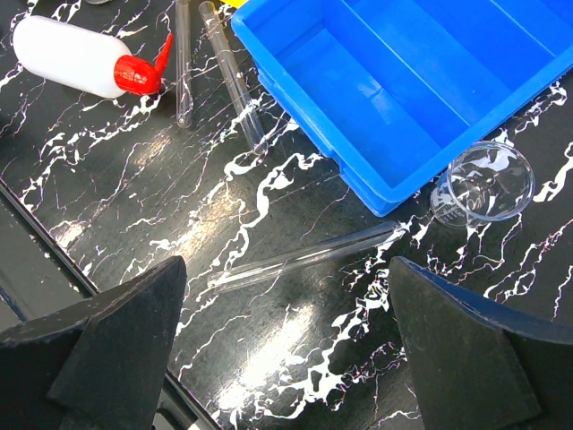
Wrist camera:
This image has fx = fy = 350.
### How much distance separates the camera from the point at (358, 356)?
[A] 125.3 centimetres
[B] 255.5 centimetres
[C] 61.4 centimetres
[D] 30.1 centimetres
[D] 30.1 centimetres

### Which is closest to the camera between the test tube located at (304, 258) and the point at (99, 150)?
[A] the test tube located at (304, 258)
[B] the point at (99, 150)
[A] the test tube located at (304, 258)

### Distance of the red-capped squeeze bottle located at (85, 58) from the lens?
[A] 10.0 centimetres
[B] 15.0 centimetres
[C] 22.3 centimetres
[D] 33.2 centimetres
[D] 33.2 centimetres

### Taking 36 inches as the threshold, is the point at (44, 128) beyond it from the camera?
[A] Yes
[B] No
[B] No

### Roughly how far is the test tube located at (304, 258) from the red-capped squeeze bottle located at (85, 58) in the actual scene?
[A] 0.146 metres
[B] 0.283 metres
[B] 0.283 metres

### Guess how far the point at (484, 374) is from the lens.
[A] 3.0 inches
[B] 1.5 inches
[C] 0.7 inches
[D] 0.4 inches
[A] 3.0 inches

